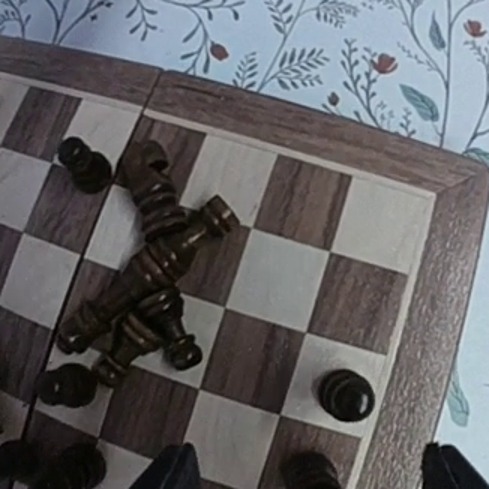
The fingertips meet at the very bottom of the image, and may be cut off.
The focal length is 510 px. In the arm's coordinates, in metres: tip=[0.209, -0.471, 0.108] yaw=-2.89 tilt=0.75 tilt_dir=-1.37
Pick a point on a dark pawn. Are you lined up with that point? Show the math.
Dark pawn: pixel (92, 173)
Spot straight below the gripper: (301, 426)
Error right in the picture ≈ -0.079 m
Error up in the picture ≈ 0.087 m
Picture right, in the arm's axes = (cos(yaw), sin(yaw)) = (cos(-2.89), sin(-2.89)) = (-0.969, -0.249)
Picture up, in the arm's axes = (-sin(yaw), cos(yaw)) = (0.249, -0.969)
Move = error right × picture right + error up × picture up = -0.079 × (-0.969, -0.249) + 0.087 × (0.249, -0.969) = (0.098, -0.065) m
Target = tip + move = (0.209, -0.471) + (0.098, -0.065) = (0.307, -0.536) m
Distance to move = √(0.098² + (-0.065)²) = 0.118 m
Lined up (within 0.02 m)? 0.118 ≥ 0.02, so no
